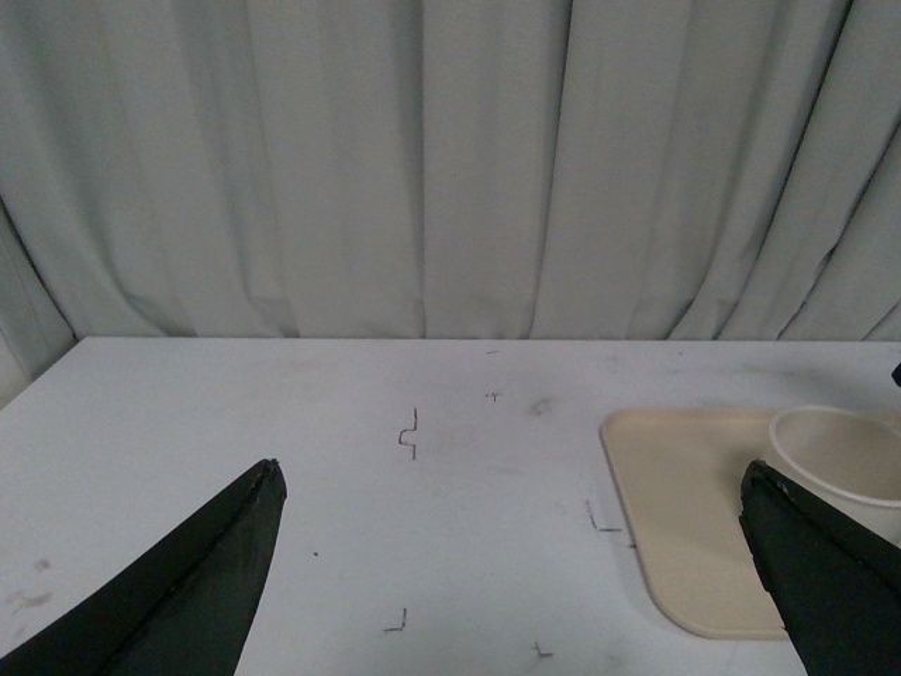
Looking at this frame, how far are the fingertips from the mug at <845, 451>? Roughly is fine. The straight-line distance between the gripper tips and the mug at <845, 451> is 39 cm.
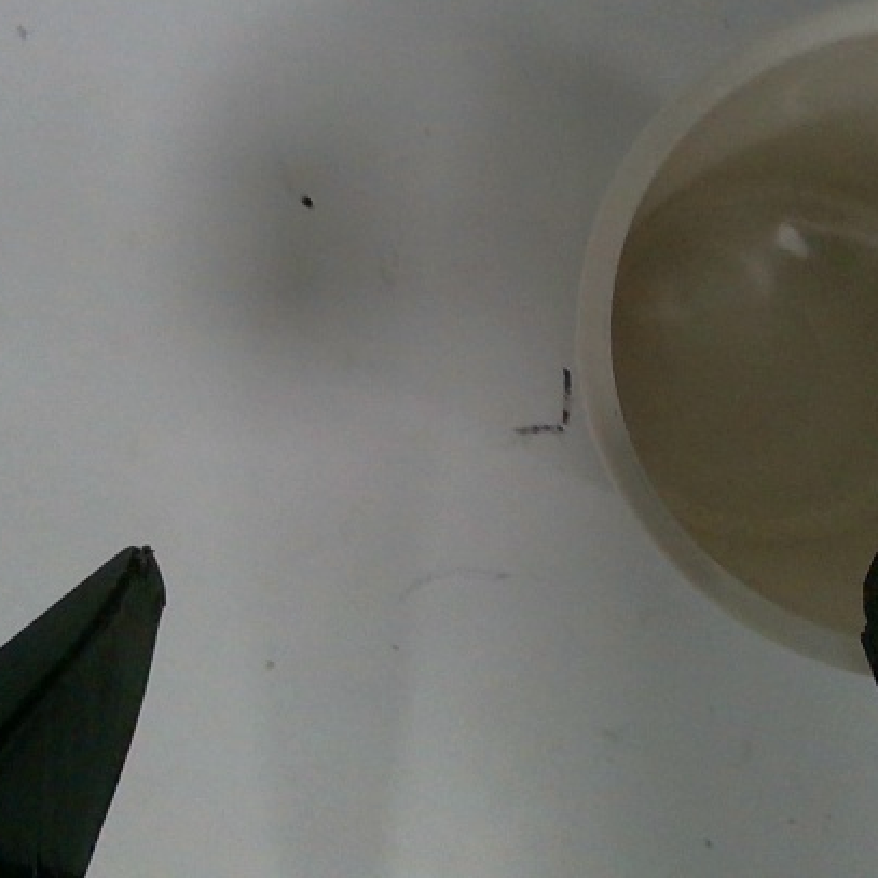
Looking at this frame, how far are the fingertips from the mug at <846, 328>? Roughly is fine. The straight-line distance between the gripper tips and the mug at <846, 328> is 13 cm.
